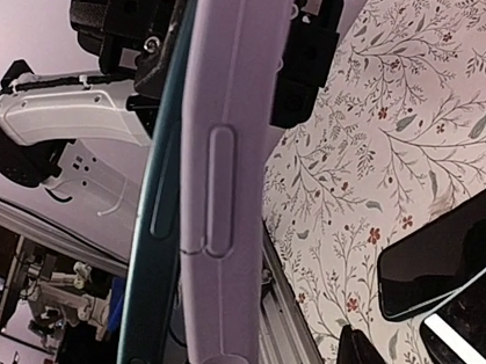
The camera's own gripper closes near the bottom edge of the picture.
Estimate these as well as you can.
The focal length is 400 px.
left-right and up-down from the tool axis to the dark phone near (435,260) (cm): 13 right, then 13 down
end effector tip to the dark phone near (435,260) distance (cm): 26
